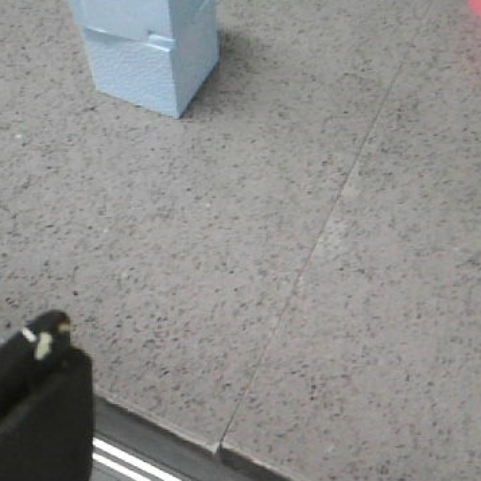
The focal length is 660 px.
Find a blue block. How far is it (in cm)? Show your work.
Position in the image: (158, 73)
Edge pixels: (96, 81), (217, 49)
Size in pixels = √((217 - 96)² + (81 - 49)²) = 125 px
Actual size ≈ 8.0 cm
Distance from the camera = focal length · actual size / size in pixels = 660 · 8.0 / 125 = 42.2 cm
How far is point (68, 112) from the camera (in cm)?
41.9
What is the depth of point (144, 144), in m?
0.407
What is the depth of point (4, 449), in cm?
8.6
